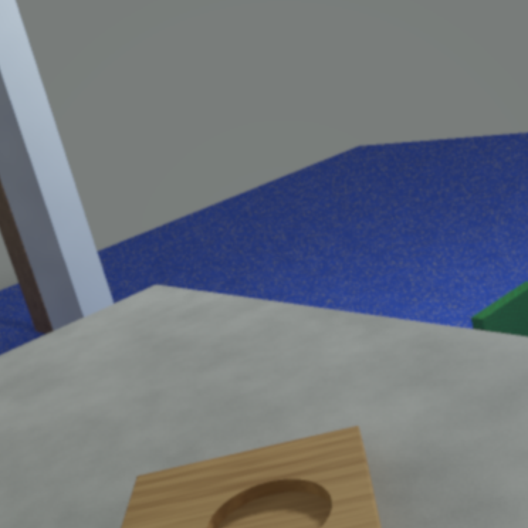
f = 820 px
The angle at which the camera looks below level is 15 deg.
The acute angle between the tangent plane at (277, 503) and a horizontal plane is 0 deg.
